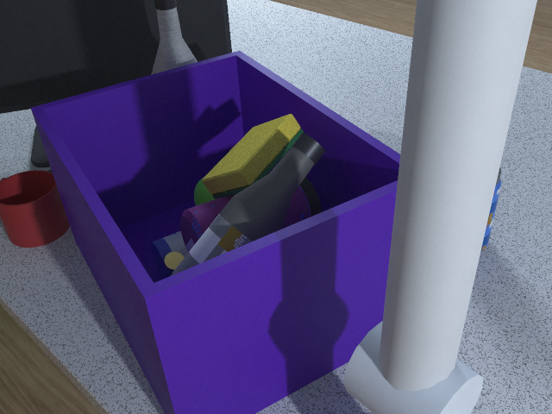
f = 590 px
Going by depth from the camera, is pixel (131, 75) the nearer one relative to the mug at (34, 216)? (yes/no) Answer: no
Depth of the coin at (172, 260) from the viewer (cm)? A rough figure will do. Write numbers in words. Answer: seventy-five centimetres
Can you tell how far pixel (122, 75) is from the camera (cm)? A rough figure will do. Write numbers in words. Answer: one hundred six centimetres
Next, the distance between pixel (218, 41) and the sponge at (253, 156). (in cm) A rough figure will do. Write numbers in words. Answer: fifty-one centimetres
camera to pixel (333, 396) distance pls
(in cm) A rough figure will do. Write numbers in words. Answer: sixty-four centimetres
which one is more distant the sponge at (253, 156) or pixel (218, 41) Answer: pixel (218, 41)
